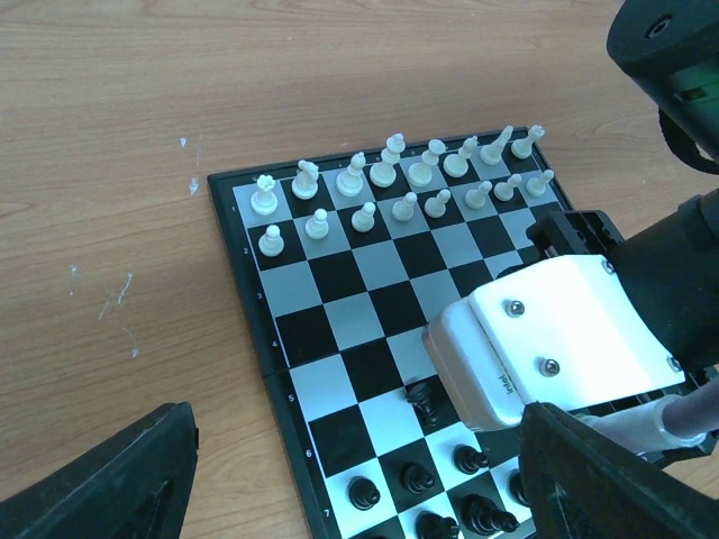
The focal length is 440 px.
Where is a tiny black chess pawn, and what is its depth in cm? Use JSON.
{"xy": [418, 480], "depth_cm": 24.0}
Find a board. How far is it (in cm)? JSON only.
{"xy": [338, 308], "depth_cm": 28.1}
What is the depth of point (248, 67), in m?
0.363
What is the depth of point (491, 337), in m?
0.133
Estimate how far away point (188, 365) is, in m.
0.261
